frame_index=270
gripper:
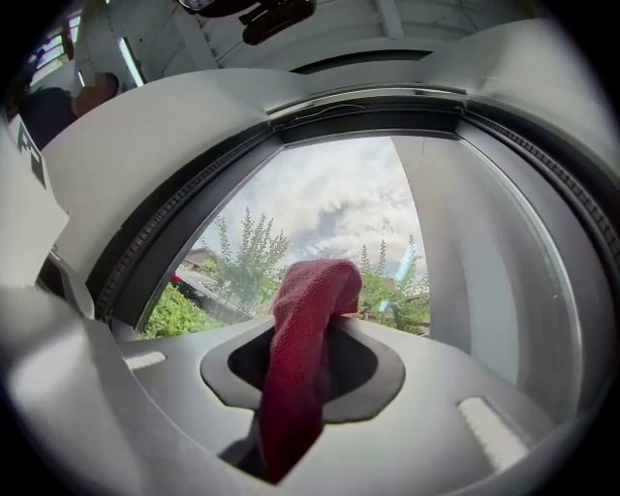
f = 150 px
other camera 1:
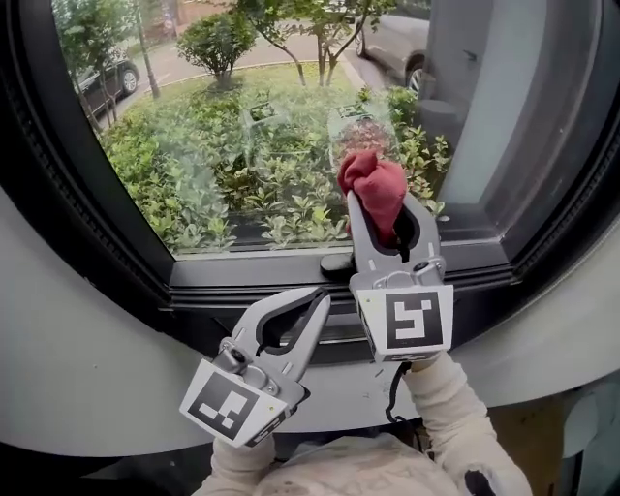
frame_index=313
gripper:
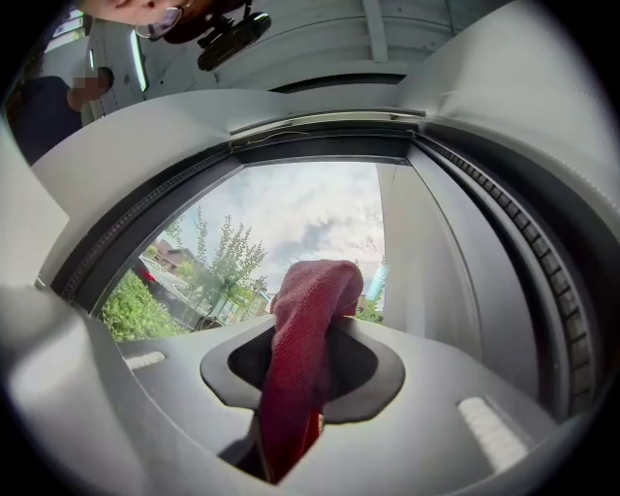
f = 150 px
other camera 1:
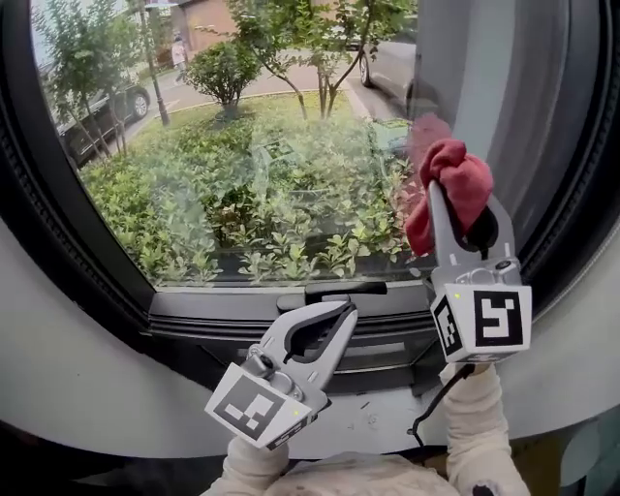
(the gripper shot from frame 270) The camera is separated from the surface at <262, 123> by 46.5 centimetres.
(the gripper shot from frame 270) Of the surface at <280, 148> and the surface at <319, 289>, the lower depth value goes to the surface at <319, 289>.
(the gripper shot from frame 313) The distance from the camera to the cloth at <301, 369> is 6.0 centimetres.
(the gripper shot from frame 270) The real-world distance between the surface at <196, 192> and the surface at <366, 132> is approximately 55.6 centimetres.
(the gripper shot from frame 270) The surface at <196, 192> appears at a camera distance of 27.4 centimetres.
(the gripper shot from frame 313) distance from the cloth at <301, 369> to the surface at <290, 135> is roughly 54.8 centimetres
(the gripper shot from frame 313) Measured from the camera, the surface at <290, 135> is 40.8 centimetres away.
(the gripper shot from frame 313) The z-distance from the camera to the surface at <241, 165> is 57.2 centimetres.
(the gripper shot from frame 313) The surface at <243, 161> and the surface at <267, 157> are 12.8 centimetres apart.
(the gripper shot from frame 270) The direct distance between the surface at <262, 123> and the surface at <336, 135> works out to 29.2 centimetres.
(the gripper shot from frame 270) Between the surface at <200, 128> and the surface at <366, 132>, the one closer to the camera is the surface at <200, 128>.
